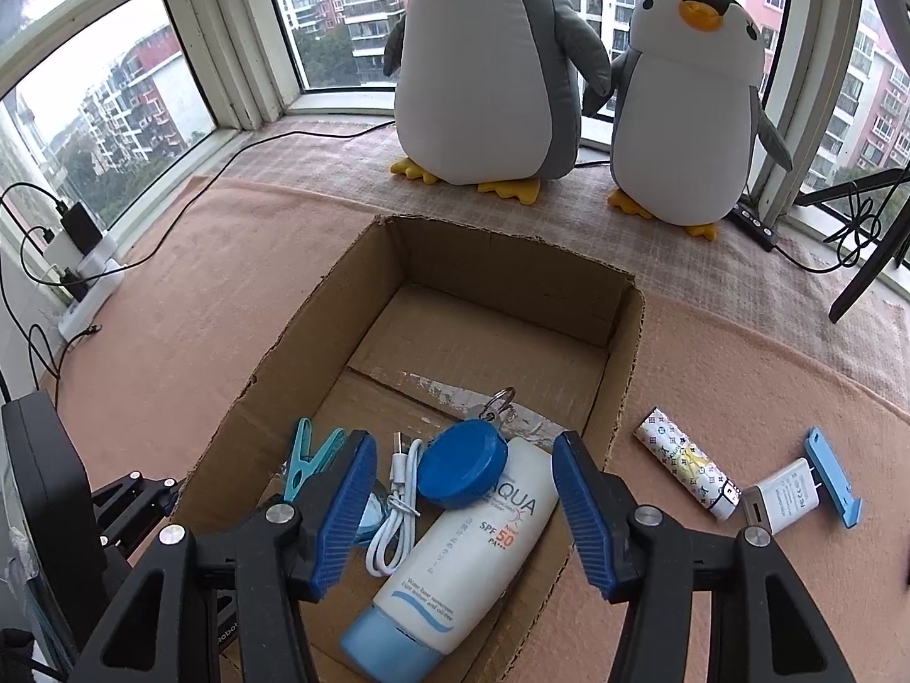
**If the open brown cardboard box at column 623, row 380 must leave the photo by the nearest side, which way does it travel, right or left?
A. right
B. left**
A

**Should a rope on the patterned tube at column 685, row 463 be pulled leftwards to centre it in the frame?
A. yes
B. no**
A

